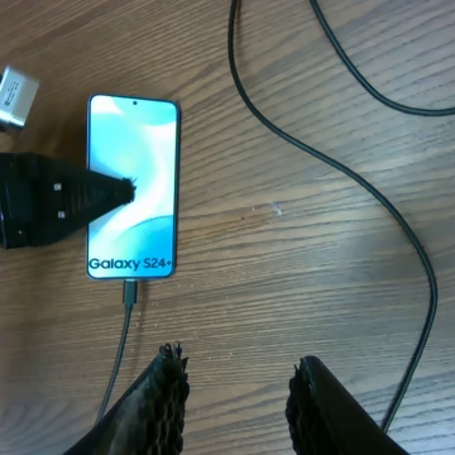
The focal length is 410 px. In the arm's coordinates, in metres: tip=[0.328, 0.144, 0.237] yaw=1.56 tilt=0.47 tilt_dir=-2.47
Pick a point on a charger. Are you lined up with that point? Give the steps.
Charger: at (124, 331)
Where the gripper would land: (342, 249)
Gap right in the picture ≈ -0.204 m
Gap up in the picture ≈ -0.089 m
Picture right, in the arm's axes = (cos(yaw), sin(yaw)) = (cos(1.56), sin(1.56)) = (0.011, 1.000)
Picture up, in the arm's axes = (-sin(yaw), cos(yaw)) = (-1.000, 0.011)
Move = gap right × picture right + gap up × picture up = -0.204 × (0.011, 1.000) + (-0.089) × (-1.000, 0.011) = (0.087, -0.205) m
New position = tip + move = (0.328, 0.144) + (0.087, -0.205) = (0.415, -0.061) m
Distance to move = √(0.087² + (-0.205)²) = 0.223 m
Lined up (within 0.02 m)? 0.223 ≥ 0.02, so no
